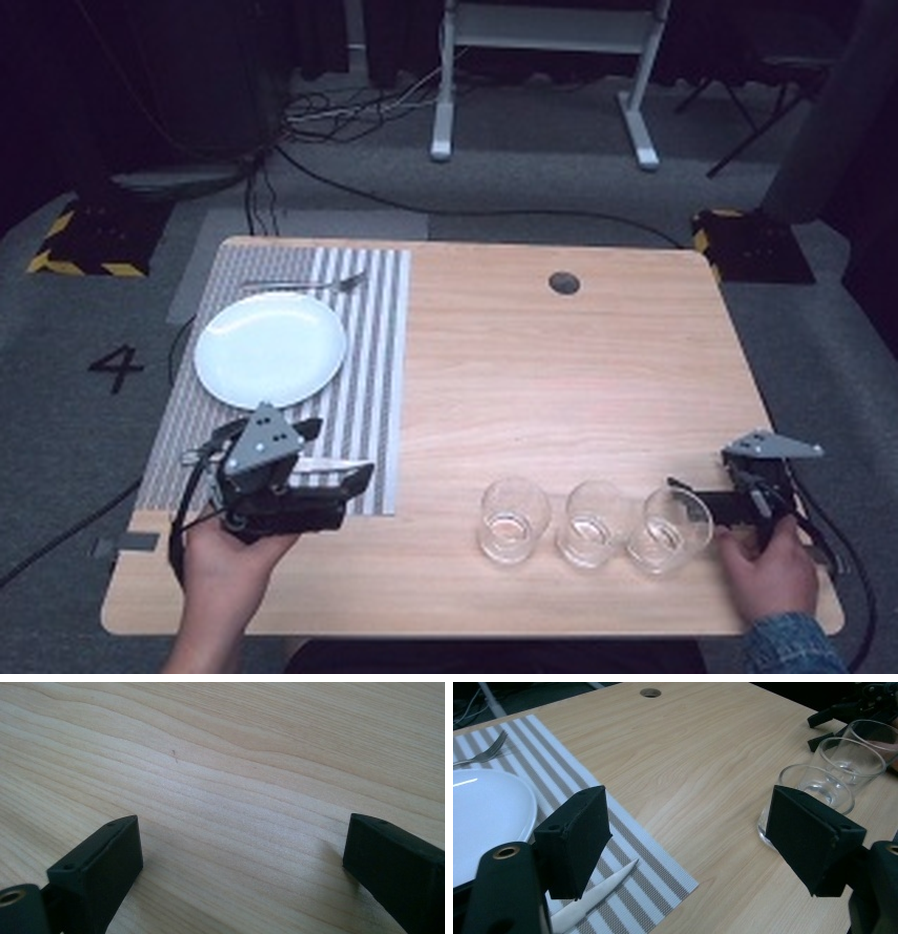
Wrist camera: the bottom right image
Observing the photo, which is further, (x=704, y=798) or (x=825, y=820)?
(x=704, y=798)

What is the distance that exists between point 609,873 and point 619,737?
259mm

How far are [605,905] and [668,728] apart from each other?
0.331 metres

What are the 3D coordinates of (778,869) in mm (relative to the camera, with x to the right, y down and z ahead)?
(120, 71, 264)

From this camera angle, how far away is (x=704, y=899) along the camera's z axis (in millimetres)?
237

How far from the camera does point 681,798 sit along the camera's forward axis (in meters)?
0.324

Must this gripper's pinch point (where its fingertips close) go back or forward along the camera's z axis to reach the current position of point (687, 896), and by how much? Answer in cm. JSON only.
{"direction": "forward", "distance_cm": 13.0}

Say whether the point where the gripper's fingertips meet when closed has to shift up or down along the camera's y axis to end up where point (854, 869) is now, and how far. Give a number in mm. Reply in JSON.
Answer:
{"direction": "down", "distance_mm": 24}

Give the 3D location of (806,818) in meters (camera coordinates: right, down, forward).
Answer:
(0.046, 0.004, 0.081)

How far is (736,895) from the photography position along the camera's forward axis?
0.242m

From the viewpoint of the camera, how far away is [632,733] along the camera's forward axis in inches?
16.49

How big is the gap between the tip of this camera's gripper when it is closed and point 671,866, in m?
0.166

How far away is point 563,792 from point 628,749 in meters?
0.130

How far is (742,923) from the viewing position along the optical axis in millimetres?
225

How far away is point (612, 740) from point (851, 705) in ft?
1.399

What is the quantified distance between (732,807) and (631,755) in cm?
18.7

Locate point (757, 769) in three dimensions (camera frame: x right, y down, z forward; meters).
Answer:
(0.134, -0.063, 0.375)

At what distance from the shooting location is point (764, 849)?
0.917ft

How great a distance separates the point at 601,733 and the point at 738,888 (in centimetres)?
34.7

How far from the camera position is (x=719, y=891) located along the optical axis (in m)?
0.243

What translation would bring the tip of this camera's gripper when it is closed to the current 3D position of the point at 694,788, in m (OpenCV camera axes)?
(0.024, -0.024, 0.231)

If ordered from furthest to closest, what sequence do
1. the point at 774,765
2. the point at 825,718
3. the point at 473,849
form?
the point at 825,718
the point at 774,765
the point at 473,849

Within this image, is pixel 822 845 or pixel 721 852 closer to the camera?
pixel 822 845

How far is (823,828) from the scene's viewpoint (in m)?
0.074

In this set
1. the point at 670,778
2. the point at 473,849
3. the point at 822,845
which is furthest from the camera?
the point at 670,778

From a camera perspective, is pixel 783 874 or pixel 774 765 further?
pixel 774 765

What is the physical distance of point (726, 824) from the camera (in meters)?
0.300
